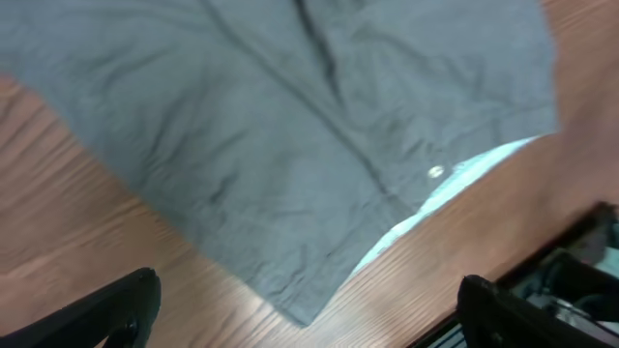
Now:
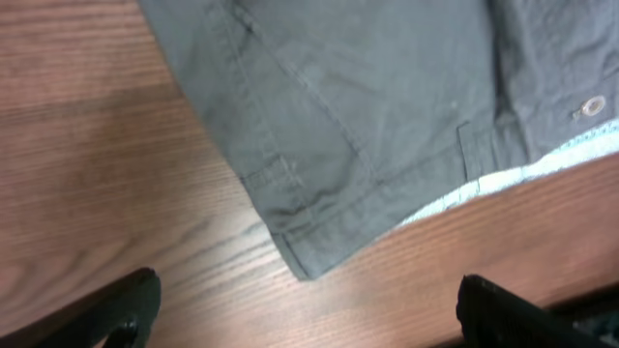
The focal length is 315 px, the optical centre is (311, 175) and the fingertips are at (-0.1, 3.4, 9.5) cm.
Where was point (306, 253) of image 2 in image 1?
[298, 311]
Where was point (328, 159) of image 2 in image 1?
[290, 254]
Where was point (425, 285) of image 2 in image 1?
[389, 302]
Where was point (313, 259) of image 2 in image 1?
[304, 313]
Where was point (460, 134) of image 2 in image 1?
[366, 211]
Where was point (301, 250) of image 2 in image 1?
[294, 311]
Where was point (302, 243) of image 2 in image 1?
[293, 306]
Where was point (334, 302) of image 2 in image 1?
[331, 333]
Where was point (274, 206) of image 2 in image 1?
[269, 291]
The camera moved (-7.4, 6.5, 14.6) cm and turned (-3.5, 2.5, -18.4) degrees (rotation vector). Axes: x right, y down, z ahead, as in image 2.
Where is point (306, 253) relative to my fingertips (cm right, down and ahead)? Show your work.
Same point in image 1: (298, 311)
Lens distortion: small
With the camera's turn undone = (298, 311) rotated by (3.5, -2.5, 18.4) degrees = (246, 277)
Shift in x = 246 - 306 = -60 px
Pixels from centre = 246 - 311 = -65 px
Depth = (focal length * move right - pixels from centre * move ahead) / shift = (315 * (-7.4) - (-65) * 14.6) / (-60) = (-2331 - (-949)) / (-60) = -1382 / (-60) = 23.0 cm
Right of the camera = (x - centre x) * depth / focal length = (306 - 311) * 23.0 / 315 = -0.4 cm
Down from the camera = (y - centre y) * depth / focal length = (253 - 175) * 23.0 / 315 = 5.7 cm
Offset = (right, down, depth) - fingertips = (-0.4, 5.7, 23.0) - (-0.1, 3.4, 9.5) = (-0.3, 2.3, 13.5) cm
Between the fingers? no
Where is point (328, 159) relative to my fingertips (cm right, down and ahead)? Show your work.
Same point in image 1: (290, 254)
Lens distortion: small
With the camera's turn undone = (290, 254) rotated by (3.5, -2.5, 18.4) degrees = (256, 222)
Shift in x = 256 - 328 = -72 px
Pixels from centre = 256 - 311 = -55 px
Depth = (focal length * move right - pixels from centre * move ahead) / shift = (315 * (-7.4) - (-55) * 14.6) / (-72) = (-2331 - (-803)) / (-72) = -1528 / (-72) = 21.2 cm
Right of the camera = (x - centre x) * depth / focal length = (328 - 311) * 21.2 / 315 = 1.1 cm
Down from the camera = (y - centre y) * depth / focal length = (159 - 175) * 21.2 / 315 = -1.1 cm
Offset = (right, down, depth) - fingertips = (1.1, -1.1, 21.2) - (-0.1, 3.4, 9.5) = (1.2, -4.5, 11.7) cm
Between the fingers? no
